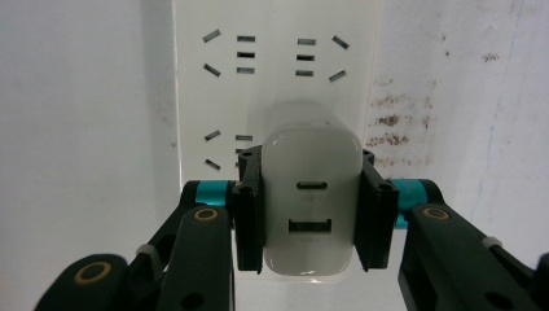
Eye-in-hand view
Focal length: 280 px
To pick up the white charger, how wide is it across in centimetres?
3.0cm
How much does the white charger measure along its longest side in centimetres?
7.1cm
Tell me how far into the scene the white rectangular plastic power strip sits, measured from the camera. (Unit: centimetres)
11.8cm
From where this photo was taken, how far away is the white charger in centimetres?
8.6cm
